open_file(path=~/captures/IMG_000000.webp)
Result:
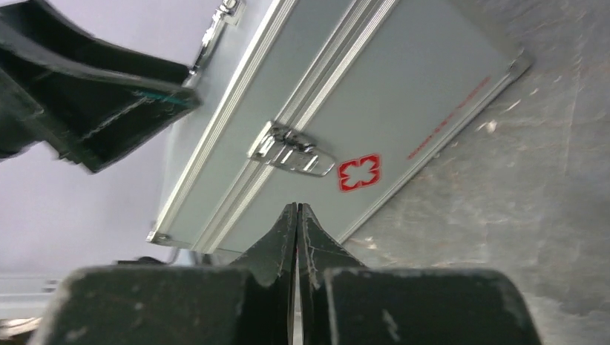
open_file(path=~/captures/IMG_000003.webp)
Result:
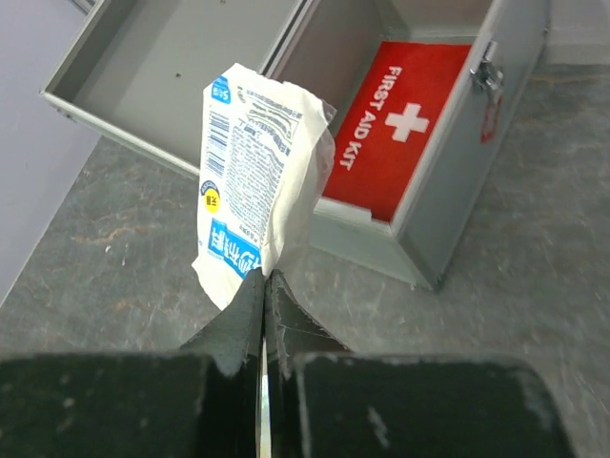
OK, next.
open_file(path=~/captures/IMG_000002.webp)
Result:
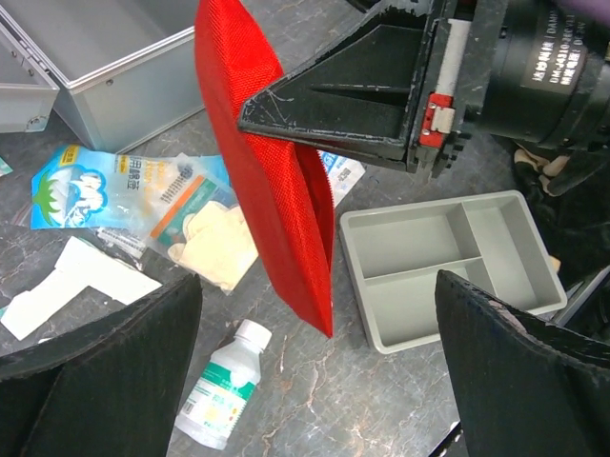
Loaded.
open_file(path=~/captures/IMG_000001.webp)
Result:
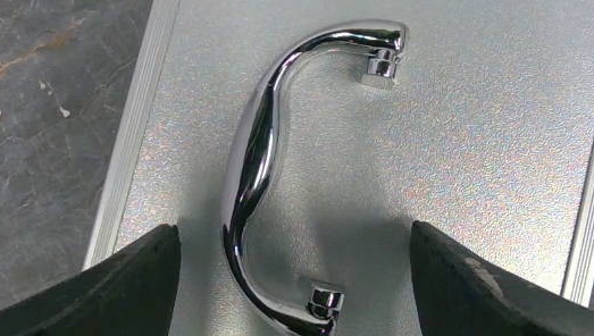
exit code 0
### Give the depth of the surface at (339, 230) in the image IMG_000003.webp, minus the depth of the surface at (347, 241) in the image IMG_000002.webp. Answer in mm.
-134

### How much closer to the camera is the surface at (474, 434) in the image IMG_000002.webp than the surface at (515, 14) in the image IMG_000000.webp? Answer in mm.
114

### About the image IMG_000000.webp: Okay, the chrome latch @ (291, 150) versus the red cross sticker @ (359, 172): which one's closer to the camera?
chrome latch

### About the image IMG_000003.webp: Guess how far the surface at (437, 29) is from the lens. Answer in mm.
411

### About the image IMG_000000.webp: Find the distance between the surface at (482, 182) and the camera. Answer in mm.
208

